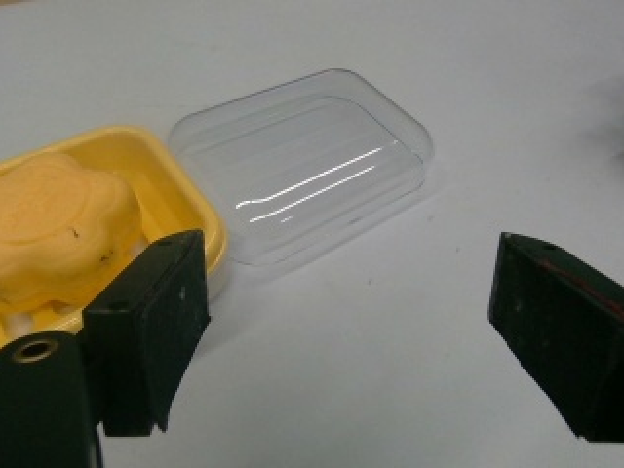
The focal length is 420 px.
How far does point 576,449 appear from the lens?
23.5cm

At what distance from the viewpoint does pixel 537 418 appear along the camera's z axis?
243mm

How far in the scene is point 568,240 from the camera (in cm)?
31.8

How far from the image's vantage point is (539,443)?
0.772ft

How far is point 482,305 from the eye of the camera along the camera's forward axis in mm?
283
